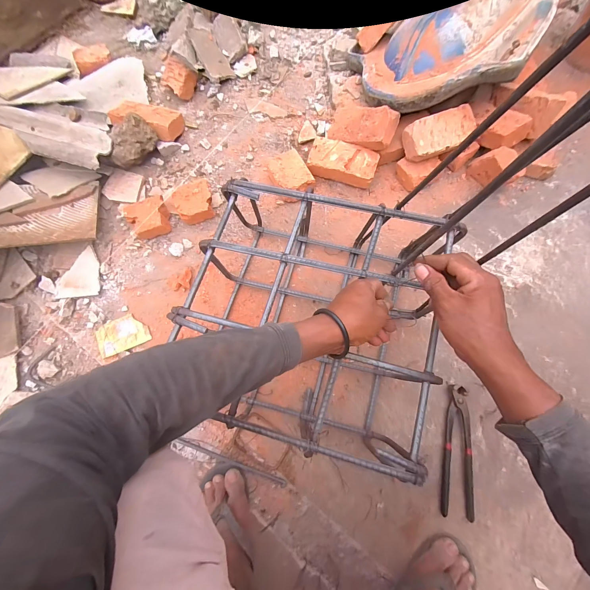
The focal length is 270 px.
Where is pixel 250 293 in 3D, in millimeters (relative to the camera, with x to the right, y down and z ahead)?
(-99, -4, 607)

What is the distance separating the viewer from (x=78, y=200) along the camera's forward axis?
23.95 inches

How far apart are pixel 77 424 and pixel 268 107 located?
799mm

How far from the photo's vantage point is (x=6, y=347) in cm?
55.2

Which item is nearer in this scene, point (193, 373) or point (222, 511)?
point (193, 373)

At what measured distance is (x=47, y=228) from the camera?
0.58 m

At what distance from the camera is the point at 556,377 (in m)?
0.54

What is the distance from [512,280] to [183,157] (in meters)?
0.83

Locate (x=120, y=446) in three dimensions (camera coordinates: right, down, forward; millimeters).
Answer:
(-129, 112, 199)

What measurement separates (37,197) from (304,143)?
2.020 ft

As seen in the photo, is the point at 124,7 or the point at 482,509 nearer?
the point at 482,509

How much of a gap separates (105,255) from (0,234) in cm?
19.0

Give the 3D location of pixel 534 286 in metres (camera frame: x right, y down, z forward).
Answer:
(0.516, -0.018, 0.582)

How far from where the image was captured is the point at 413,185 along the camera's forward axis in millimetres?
621

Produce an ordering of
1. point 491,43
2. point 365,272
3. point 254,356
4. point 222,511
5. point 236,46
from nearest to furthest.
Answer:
point 254,356, point 365,272, point 222,511, point 491,43, point 236,46

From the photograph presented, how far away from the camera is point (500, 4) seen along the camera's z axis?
0.55 m

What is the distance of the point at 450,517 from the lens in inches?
18.63

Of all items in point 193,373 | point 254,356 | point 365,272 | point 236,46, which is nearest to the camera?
point 193,373

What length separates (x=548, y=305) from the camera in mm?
571

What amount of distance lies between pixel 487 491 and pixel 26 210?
1.07 meters

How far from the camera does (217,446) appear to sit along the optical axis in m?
0.52

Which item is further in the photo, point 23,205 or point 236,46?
point 236,46

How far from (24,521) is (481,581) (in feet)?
2.14
